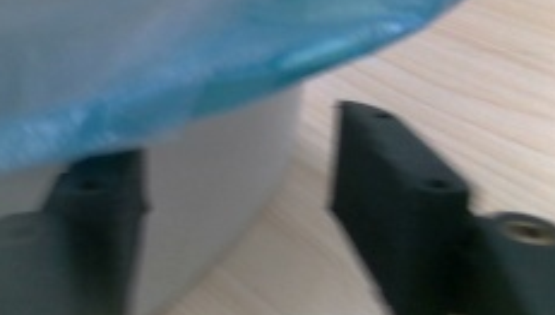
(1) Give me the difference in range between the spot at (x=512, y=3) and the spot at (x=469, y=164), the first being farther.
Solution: 0.066 m.
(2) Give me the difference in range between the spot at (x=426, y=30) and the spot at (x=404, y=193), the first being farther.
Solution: 0.213 m.
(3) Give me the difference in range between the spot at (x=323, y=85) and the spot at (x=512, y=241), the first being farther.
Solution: 0.193 m.
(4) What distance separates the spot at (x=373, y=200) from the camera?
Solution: 0.091 m.
